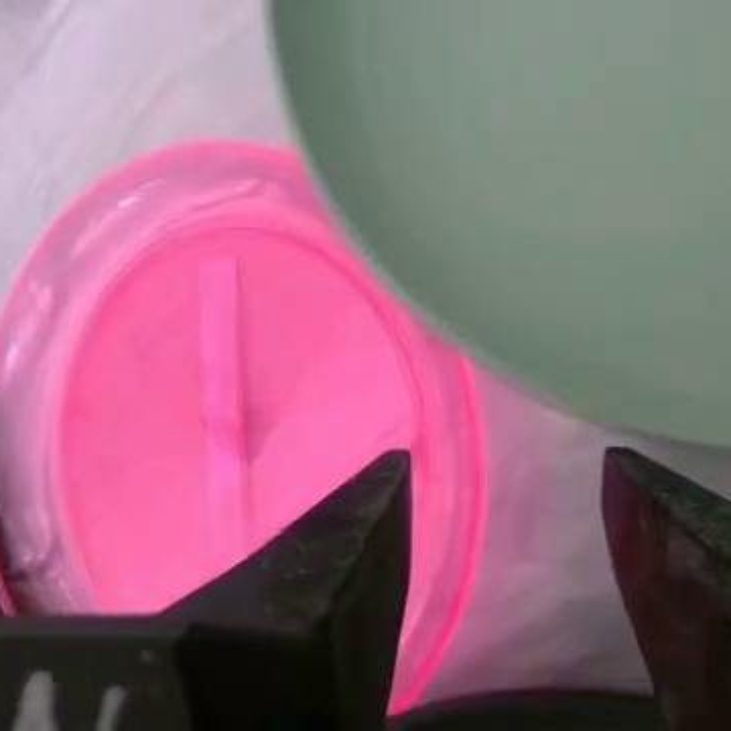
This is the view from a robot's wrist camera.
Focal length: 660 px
1. quick one: wrist camera frame, up or down for the fingers to point at the green plate located at 689,204
Go up to aim at the green plate located at 689,204.
2. Is the green plate located at 689,204 sitting left or right of the fingertips?
From what I can see, right.
3. how much to nudge the hand left or right for the pink plate located at 220,417
Maybe 7.0 cm to the left.
4. At what distance from the camera does the green plate located at 689,204 appear?
Its depth is about 13.1 cm.
5. What is the distance between the camera and the pink plate located at 220,417?
That's 17.1 cm.
